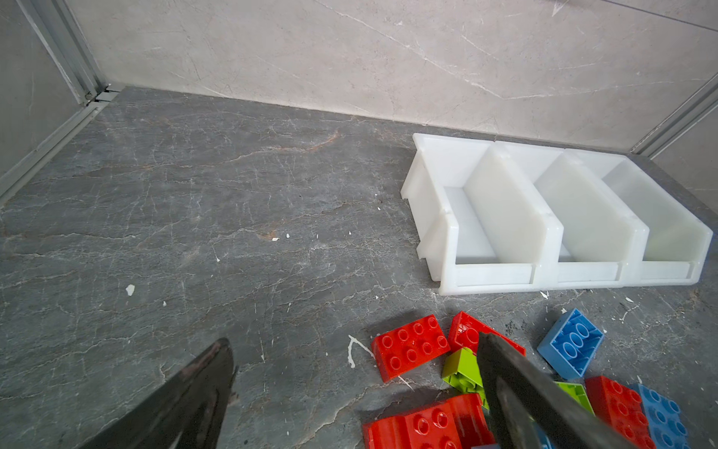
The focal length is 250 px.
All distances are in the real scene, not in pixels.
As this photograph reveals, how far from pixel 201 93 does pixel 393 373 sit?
51.8 cm

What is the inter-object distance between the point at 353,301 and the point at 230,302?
116 millimetres

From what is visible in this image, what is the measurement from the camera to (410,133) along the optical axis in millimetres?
469

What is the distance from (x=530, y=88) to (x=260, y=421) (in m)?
0.648

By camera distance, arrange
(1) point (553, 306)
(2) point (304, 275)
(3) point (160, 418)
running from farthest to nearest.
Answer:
(1) point (553, 306) → (2) point (304, 275) → (3) point (160, 418)

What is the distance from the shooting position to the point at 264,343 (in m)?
0.218

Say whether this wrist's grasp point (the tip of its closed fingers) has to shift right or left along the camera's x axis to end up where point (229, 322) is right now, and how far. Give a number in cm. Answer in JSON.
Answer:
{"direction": "left", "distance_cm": 11.4}

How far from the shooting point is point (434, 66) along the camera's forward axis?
460 millimetres

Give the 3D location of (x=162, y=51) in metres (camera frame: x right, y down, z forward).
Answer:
(-0.320, -0.246, 0.408)

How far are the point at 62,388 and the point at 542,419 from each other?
0.289 meters

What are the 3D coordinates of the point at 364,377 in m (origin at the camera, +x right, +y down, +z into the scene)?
(0.005, 0.131, 0.215)

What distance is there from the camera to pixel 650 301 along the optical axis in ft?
1.073

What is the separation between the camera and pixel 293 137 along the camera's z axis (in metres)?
0.400

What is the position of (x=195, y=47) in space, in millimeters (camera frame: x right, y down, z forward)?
(-268, -252, 409)

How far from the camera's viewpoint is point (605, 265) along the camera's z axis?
290mm

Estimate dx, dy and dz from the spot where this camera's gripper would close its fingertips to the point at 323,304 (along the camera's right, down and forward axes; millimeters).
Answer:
(-34, 33, 153)

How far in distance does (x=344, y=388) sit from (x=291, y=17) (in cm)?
46.9

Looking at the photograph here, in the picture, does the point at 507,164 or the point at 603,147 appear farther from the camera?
the point at 603,147

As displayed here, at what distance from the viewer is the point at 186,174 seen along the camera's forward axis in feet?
1.039

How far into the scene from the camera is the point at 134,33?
389 mm

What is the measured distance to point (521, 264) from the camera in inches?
10.47

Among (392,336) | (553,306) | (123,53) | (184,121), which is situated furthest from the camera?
(123,53)

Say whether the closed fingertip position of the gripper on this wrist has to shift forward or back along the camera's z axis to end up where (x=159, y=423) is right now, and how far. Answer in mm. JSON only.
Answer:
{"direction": "back", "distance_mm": 33}

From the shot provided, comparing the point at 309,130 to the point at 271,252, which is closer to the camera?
the point at 271,252

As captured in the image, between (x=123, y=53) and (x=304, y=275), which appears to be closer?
(x=304, y=275)

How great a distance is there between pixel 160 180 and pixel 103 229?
74 millimetres

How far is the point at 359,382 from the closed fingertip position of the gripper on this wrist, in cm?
14.4
